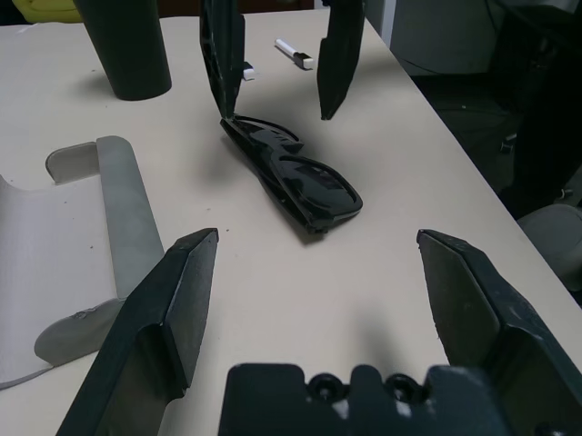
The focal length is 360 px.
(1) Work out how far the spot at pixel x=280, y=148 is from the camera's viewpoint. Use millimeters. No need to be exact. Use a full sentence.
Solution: The camera is separated from the spot at pixel x=280, y=148 by 258 mm.
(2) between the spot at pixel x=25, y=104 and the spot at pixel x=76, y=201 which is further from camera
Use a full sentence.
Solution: Comparing the spot at pixel x=25, y=104 with the spot at pixel x=76, y=201, the object at greater depth is the spot at pixel x=25, y=104.
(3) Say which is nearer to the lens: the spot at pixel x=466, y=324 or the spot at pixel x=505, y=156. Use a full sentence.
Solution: In the depth comparison of the spot at pixel x=466, y=324 and the spot at pixel x=505, y=156, the closer one is the spot at pixel x=466, y=324.
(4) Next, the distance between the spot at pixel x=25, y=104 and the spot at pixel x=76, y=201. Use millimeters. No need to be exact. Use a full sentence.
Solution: The 3D distance between the spot at pixel x=25, y=104 and the spot at pixel x=76, y=201 comes to 254 mm.
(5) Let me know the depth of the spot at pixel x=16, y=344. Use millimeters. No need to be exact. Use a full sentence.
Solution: The spot at pixel x=16, y=344 has a depth from the camera of 166 mm.
